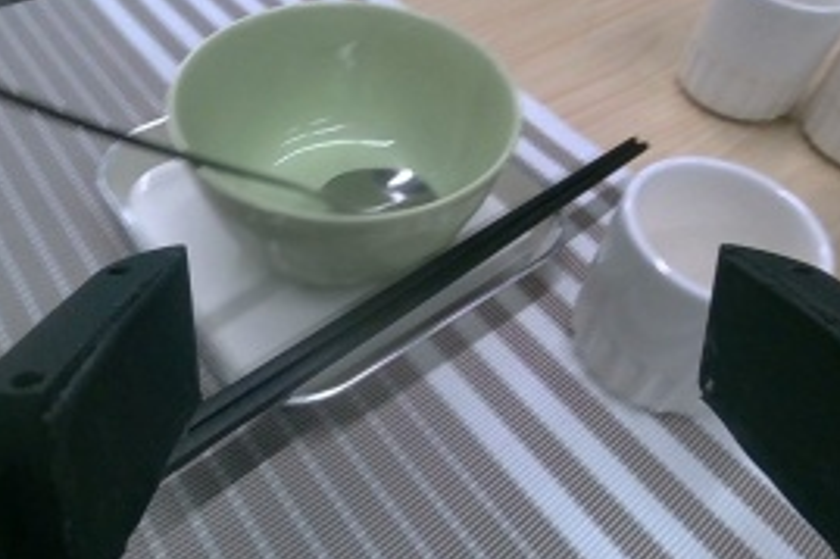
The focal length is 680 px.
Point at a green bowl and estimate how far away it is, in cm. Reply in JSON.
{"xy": [332, 89], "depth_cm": 29.0}
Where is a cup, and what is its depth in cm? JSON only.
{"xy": [697, 201], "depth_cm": 22.7}
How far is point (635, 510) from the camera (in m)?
0.217
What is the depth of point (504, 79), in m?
0.249
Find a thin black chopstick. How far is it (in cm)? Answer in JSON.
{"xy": [270, 382], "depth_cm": 21.3}
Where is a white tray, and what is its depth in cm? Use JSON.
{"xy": [257, 310], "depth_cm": 25.6}
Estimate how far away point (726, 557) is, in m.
0.209
